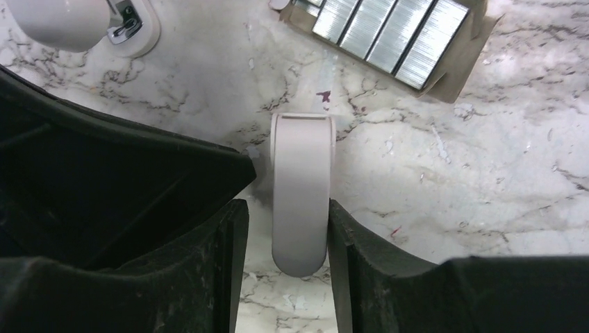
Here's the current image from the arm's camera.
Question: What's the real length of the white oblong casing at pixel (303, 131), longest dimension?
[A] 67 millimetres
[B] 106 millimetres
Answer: A

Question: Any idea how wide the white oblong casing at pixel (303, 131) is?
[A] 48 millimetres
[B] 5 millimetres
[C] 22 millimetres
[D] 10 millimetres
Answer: C

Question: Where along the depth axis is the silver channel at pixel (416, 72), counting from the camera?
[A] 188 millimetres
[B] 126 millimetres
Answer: B

